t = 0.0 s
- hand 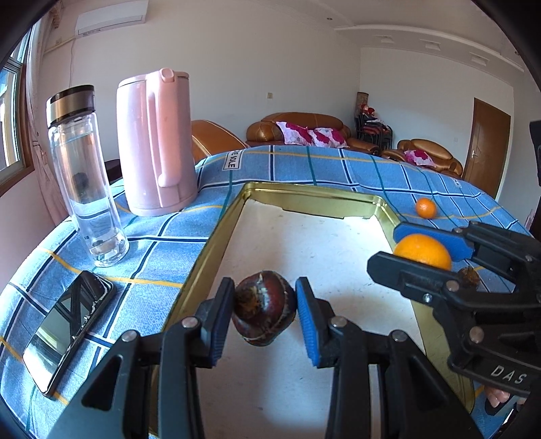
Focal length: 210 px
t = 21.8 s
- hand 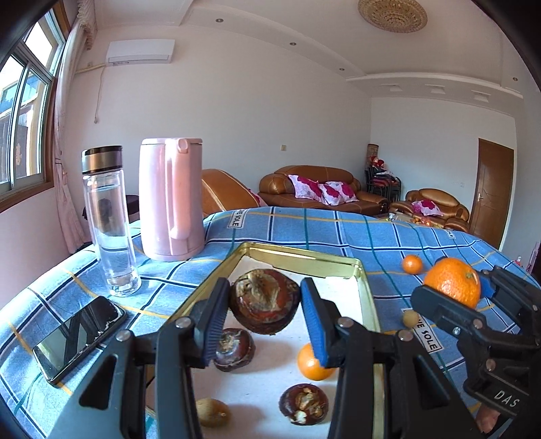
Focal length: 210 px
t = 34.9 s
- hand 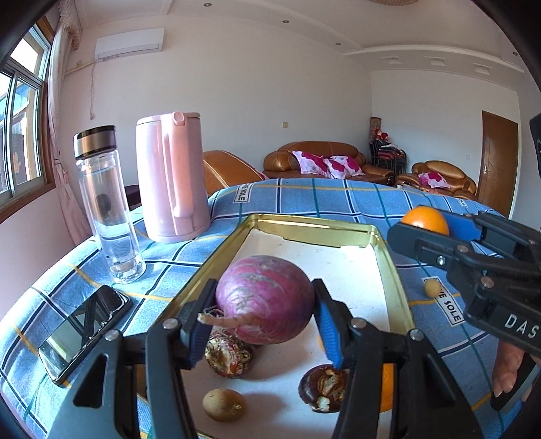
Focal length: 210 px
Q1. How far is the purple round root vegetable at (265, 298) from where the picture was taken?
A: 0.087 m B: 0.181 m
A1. A

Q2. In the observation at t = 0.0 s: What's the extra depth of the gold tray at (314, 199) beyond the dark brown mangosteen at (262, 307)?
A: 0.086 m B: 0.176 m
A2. B

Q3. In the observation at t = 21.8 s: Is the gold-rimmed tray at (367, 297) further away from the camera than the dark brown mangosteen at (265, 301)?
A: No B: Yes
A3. B

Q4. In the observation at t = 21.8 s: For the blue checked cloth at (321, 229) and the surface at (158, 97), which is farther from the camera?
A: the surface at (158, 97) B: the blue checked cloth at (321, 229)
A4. A

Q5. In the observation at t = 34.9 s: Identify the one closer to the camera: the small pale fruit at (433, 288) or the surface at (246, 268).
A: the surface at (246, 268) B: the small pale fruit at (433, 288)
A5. A

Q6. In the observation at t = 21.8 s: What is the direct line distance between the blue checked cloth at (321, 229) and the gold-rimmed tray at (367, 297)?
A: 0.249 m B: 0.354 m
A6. A

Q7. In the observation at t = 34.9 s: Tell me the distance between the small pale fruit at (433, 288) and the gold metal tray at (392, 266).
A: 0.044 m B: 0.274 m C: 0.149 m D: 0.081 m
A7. D

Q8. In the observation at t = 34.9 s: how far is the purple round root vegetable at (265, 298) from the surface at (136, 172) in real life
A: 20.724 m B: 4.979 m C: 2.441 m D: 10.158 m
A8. C

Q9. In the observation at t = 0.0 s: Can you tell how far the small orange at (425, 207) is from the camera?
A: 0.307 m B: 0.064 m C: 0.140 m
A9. A

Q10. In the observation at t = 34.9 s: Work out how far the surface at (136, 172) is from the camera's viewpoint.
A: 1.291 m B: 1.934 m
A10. B

